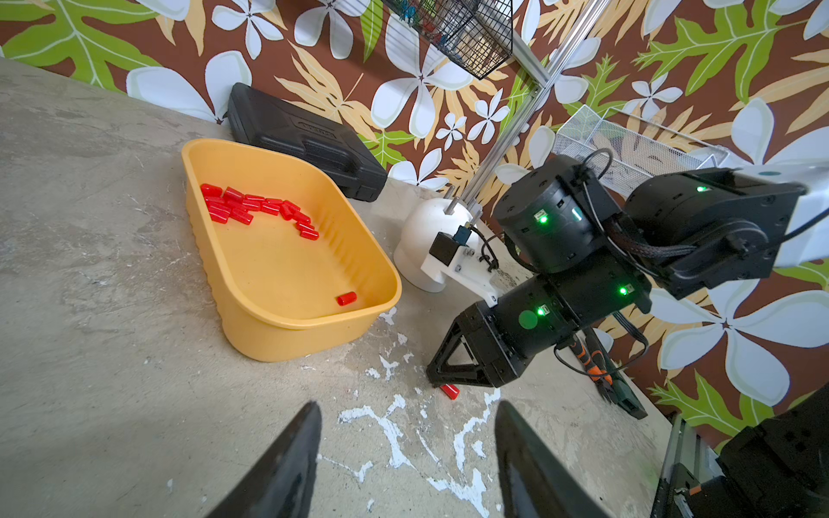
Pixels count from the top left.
Input: how far forward along the approach axis is the black case at (269, 123) relative to the finger tips
[metres] Roughly is fine.
Output: 0.39 meters
Input: Lining up with the black case at (269, 123) — what's the left/right and up/down move for the gripper (metres)? Roughly is fine.
Output: left 0.21 meters; up 0.06 meters
Input: In the left-right direction, how far is the yellow tub at (277, 277) from the fingers (metres)? Roughly is fine.
Output: left 0.14 meters
